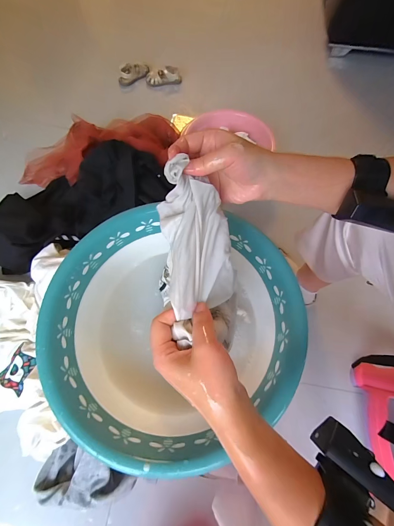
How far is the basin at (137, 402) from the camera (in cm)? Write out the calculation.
Edge pixels: (153, 203), (153, 478)
Real size ≈ 43.9 cm
Size in the image = 478 - 203 = 275 px
Focal length ≈ 250 px
Distance = focal length · real size / size in the image = 250 · 43.9 / 275 = 39.9 cm
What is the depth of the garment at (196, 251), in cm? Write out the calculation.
Edge pixels: (186, 154), (188, 347)
Real size ≈ 21.3 cm
Size in the image = √((188 - 186)² + (347 - 154)²) = 193 px
Distance = focal length · real size / size in the image = 250 · 21.3 / 193 = 27.6 cm
